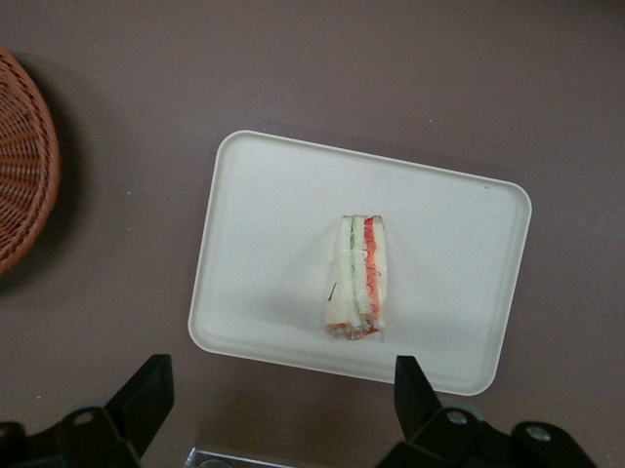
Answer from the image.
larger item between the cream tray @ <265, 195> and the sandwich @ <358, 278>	The cream tray.
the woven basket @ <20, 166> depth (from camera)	426 mm.
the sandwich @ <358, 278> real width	68 mm.
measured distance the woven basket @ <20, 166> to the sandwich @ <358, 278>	405 mm.
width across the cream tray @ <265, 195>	267 mm.
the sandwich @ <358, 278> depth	433 mm.
